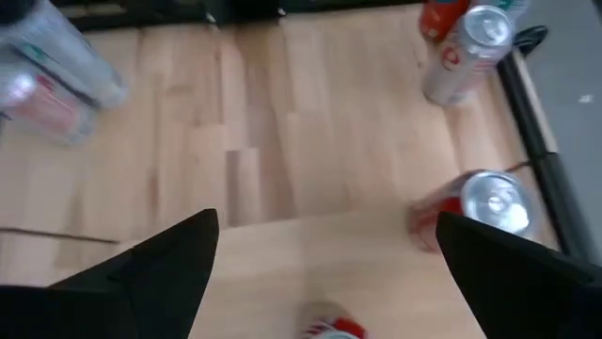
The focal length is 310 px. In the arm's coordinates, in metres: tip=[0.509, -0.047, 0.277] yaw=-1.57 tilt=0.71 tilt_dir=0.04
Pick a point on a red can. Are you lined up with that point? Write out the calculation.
Red can: at (437, 15)
Where the gripper would land if lowered vertically: (322, 262)
Offset right in the picture ~ 0.166 m
Offset up in the picture ~ 0.334 m
Picture right, in the arm's axes = (cos(yaw), sin(yaw)) = (cos(-1.57), sin(-1.57)) = (0.001, -1.000)
Picture up, in the arm's axes = (-sin(yaw), cos(yaw)) = (1.000, 0.001)
Move = offset right * picture right + offset up * picture up = 0.166 * (0.001, -1.000) + 0.334 * (1.000, 0.001) = (0.334, -0.166) m
New position = tip + move = (0.509, -0.047) + (0.334, -0.166) = (0.843, -0.213) m
Length of the move = sqrt(0.334**2 + (-0.166)**2) = 0.373 m
Lined up (within 0.02 m)? 0.373 >= 0.02, so no
